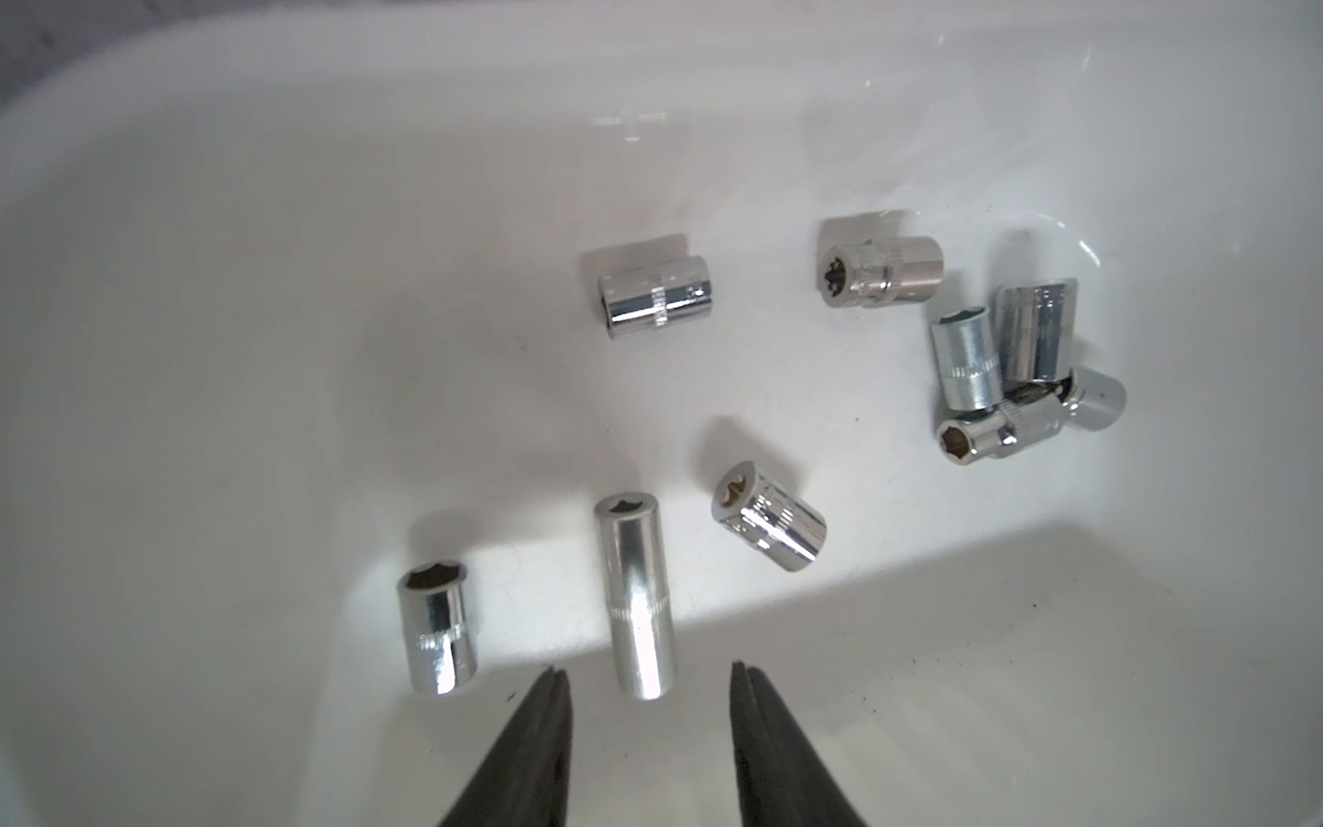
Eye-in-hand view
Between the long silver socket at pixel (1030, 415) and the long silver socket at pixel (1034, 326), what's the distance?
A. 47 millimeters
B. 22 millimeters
B. 22 millimeters
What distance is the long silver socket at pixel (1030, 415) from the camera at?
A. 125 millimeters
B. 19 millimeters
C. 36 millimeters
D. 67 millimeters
A. 125 millimeters
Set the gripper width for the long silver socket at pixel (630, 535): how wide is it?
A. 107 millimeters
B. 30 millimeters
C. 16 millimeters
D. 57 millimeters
C. 16 millimeters
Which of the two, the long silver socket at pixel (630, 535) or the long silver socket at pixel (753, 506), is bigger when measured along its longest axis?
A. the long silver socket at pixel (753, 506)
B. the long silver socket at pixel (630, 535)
B. the long silver socket at pixel (630, 535)
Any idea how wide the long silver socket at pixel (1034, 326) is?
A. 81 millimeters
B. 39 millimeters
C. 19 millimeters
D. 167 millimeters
C. 19 millimeters
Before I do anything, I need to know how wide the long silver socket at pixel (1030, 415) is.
14 millimeters
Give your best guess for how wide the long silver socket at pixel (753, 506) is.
16 millimeters
